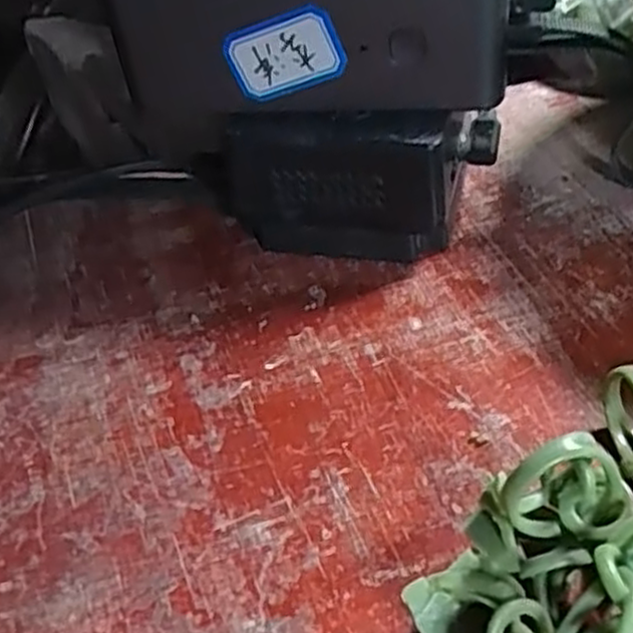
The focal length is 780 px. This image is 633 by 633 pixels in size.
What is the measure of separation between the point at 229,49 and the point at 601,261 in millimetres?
145

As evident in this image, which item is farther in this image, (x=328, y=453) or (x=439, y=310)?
(x=439, y=310)

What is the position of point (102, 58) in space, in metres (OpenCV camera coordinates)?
(-0.269, -0.325, 0.982)

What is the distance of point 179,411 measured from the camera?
239 mm

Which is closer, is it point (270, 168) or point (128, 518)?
point (128, 518)

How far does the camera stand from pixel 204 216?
31.4 centimetres

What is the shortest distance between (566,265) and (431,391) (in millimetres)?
75

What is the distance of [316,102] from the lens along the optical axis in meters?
0.26

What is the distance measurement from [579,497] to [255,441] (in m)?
0.09

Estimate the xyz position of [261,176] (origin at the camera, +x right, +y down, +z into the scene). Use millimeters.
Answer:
(-20, -50, 279)

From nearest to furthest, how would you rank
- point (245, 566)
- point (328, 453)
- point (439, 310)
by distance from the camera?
point (245, 566) → point (328, 453) → point (439, 310)

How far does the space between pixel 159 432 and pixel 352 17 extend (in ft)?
0.46

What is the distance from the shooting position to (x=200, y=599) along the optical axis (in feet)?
0.63

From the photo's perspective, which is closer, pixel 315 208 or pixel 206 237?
pixel 315 208

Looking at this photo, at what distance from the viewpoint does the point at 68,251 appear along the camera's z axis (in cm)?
30.9

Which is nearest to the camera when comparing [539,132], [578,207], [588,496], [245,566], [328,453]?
[588,496]

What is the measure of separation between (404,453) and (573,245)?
10.9 centimetres

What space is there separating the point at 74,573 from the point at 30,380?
7.6cm

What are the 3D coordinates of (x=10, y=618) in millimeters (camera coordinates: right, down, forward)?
(-74, 73, 196)

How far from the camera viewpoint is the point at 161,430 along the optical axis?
234 millimetres

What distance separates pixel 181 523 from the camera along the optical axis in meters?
0.21

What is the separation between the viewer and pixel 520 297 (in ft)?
0.84

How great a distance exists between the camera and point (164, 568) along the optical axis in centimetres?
20.0
